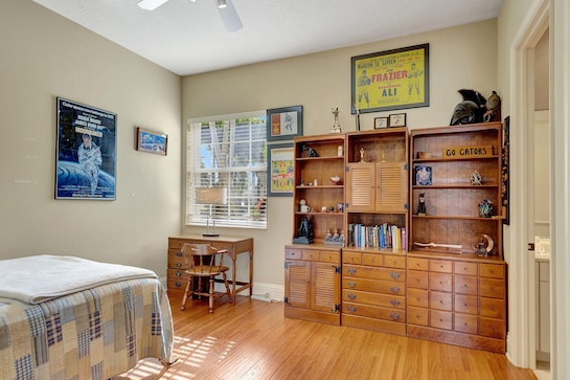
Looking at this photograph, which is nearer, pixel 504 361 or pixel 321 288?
pixel 504 361

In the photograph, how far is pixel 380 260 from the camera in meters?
3.09

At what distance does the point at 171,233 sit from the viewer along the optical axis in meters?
4.53

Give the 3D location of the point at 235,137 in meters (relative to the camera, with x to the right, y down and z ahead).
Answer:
(-0.67, -0.70, 4.42)

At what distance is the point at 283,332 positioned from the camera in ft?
9.98

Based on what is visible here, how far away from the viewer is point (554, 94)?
1625 mm

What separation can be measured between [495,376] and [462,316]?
1.76 ft

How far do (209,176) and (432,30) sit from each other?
3175mm

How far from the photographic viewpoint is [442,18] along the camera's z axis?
318 cm

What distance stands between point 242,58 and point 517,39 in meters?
2.84

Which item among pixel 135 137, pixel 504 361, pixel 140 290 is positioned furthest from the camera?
pixel 135 137

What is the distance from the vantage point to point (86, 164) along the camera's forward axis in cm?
337

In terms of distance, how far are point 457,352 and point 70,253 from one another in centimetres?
364

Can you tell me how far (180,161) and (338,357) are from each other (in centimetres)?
337

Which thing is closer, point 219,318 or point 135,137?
point 219,318

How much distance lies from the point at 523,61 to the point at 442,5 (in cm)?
93

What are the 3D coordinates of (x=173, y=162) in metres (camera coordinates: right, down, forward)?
(-1.57, -0.38, 4.58)

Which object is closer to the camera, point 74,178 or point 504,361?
point 504,361

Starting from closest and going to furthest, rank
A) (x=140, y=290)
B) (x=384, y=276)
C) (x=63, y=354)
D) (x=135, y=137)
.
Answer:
(x=63, y=354) → (x=140, y=290) → (x=384, y=276) → (x=135, y=137)

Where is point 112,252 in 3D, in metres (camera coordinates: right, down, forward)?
(-1.95, 0.71, 3.66)

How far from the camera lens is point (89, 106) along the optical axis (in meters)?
3.41

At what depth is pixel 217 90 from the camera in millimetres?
4509

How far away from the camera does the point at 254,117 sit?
4.28 meters
